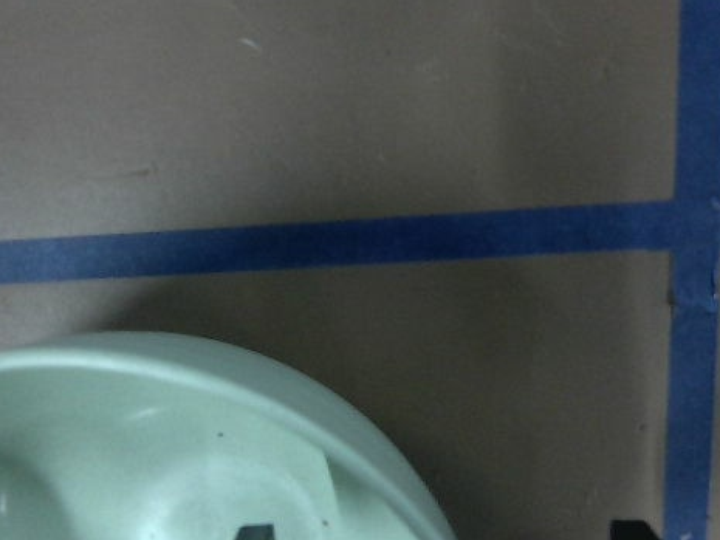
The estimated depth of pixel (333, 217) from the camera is 15.5 centimetres.
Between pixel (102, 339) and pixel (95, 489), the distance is 4.3 centimetres.
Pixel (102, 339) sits 15.2 centimetres from the camera.
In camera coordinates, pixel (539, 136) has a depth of 14.6 centimetres.
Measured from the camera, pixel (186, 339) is 15.8 centimetres away.
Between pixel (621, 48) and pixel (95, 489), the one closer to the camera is pixel (621, 48).
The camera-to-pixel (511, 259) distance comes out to 15.2 centimetres.
